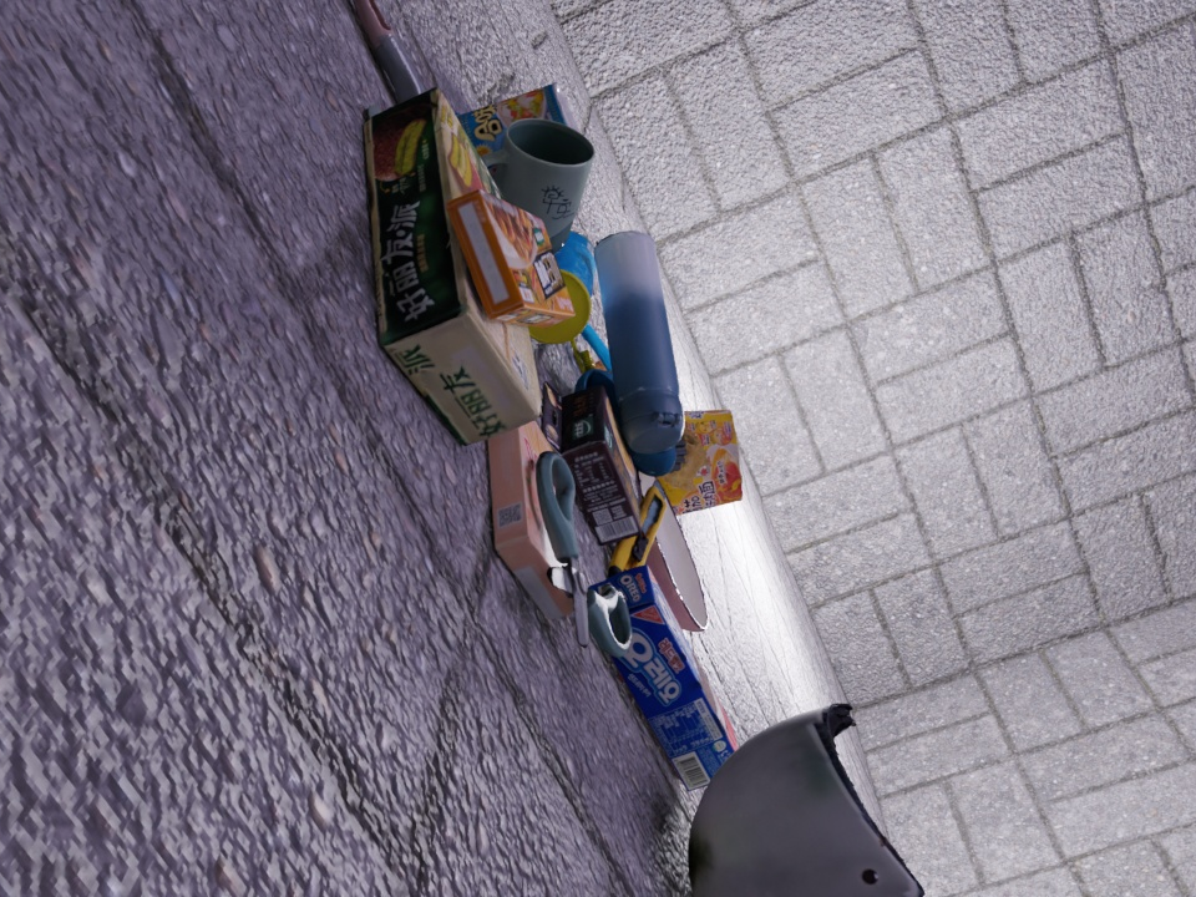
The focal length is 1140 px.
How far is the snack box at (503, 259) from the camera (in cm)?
74.2
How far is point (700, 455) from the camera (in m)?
1.279
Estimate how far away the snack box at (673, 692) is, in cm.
95.0
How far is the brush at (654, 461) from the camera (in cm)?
115.2
